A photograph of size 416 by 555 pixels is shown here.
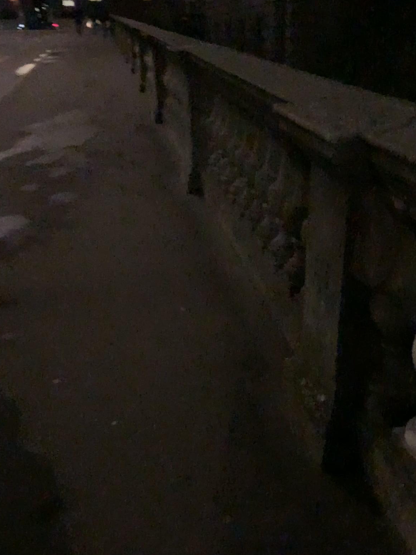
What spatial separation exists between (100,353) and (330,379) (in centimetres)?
113

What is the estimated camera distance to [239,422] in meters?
2.08

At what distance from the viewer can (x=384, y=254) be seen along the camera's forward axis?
1627 millimetres

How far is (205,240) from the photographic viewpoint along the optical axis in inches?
147

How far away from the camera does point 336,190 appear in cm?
159

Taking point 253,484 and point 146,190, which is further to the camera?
point 146,190

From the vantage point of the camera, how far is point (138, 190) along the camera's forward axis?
4969 millimetres

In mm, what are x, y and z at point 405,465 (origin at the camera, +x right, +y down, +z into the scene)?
(546, 520, 1547)

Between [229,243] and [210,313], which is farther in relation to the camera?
[229,243]

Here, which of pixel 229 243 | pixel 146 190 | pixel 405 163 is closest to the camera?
pixel 405 163

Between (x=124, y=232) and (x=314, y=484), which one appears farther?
(x=124, y=232)

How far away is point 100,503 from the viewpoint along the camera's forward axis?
1755 millimetres

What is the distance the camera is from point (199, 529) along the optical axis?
5.38 feet

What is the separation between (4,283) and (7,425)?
4.55 ft

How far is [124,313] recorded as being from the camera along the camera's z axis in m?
2.90

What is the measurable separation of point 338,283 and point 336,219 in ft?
0.64

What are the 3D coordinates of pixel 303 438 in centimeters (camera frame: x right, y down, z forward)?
(33, 56, 194)

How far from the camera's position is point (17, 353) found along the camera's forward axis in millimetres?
2601

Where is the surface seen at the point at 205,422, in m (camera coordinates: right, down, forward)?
(-0.01, 0.54, 2.09)

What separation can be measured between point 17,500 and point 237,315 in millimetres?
1361

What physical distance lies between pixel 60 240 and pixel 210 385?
203 cm

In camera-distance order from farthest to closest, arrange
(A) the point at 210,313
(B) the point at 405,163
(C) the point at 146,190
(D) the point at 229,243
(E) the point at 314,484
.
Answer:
(C) the point at 146,190
(D) the point at 229,243
(A) the point at 210,313
(E) the point at 314,484
(B) the point at 405,163

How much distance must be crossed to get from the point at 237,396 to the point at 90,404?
1.88 ft
